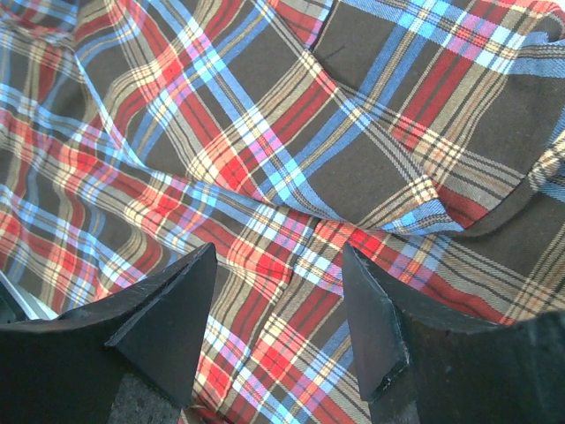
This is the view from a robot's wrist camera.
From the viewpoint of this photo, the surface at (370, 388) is 9.5 cm away.
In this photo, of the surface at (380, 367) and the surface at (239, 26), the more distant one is the surface at (239, 26).
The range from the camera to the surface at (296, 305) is 24.8 cm.
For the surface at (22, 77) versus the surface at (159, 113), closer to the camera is the surface at (159, 113).
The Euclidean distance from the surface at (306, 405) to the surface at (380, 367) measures 18.5 cm.
